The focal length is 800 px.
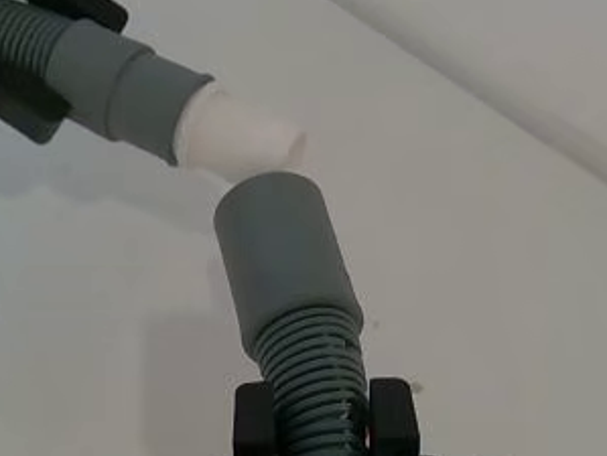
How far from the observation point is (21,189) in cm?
28.8

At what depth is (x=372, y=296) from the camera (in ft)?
0.92

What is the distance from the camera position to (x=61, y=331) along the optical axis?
0.25 metres

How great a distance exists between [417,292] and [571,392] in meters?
0.06

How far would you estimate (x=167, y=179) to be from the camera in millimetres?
301

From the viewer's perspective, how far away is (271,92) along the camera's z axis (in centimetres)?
33.9

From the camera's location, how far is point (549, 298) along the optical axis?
0.951 ft

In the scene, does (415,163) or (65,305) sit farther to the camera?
(415,163)

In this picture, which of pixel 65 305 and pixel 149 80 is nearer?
pixel 149 80

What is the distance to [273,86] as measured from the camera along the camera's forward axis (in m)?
0.34

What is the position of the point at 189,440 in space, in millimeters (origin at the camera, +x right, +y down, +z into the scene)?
(-35, 65, 236)

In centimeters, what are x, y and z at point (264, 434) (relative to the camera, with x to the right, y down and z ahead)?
(-0.7, 4.0, 15.0)

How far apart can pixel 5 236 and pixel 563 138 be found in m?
0.23

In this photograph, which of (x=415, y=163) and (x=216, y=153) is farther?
(x=415, y=163)

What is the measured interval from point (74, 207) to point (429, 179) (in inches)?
5.36

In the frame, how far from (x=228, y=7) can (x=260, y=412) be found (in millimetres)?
256

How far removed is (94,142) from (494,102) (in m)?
0.17

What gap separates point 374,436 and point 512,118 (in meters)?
0.23

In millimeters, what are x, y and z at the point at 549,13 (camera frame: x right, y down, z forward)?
(102, -89, 345)

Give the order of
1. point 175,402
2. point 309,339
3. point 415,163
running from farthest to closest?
point 415,163
point 175,402
point 309,339

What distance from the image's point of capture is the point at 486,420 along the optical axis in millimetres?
254

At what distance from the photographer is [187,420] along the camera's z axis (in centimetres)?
24.0

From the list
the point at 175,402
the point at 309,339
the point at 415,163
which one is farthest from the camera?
the point at 415,163
